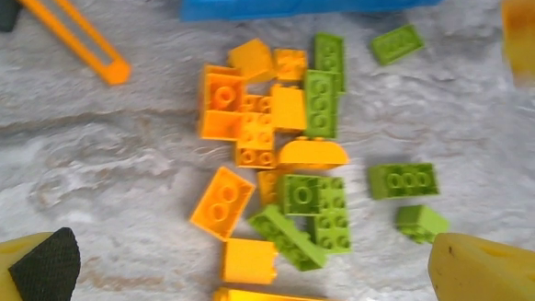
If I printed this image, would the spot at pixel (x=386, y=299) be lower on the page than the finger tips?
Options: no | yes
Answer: yes
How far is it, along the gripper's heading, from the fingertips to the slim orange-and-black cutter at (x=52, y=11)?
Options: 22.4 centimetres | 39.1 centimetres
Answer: 22.4 centimetres
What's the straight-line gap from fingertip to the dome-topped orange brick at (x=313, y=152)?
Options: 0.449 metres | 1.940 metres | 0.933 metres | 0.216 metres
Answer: 0.216 metres
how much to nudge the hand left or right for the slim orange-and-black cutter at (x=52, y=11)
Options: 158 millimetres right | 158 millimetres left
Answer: 158 millimetres left
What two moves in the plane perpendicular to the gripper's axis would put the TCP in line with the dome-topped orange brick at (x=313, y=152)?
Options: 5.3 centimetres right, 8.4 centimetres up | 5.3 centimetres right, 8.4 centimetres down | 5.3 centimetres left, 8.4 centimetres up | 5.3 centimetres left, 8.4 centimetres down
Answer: 5.3 centimetres right, 8.4 centimetres down
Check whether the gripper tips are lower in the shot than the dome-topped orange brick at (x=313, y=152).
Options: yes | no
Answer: yes
